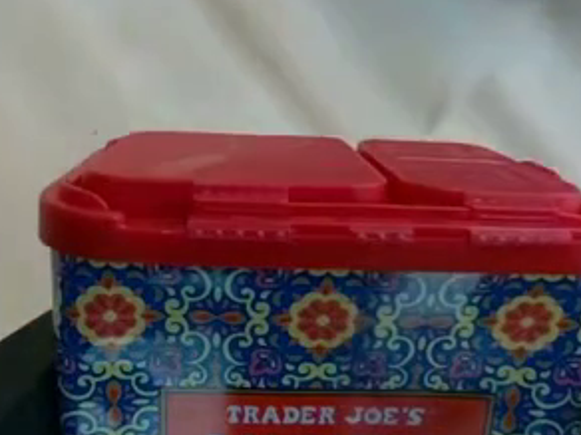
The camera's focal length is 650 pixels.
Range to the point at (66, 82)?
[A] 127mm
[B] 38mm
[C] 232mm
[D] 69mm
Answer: C
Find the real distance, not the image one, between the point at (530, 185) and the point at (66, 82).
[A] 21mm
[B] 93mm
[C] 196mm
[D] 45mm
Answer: C
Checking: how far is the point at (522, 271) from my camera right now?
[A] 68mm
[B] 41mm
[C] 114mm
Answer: A
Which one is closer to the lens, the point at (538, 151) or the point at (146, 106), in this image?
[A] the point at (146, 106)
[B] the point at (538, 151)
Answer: A
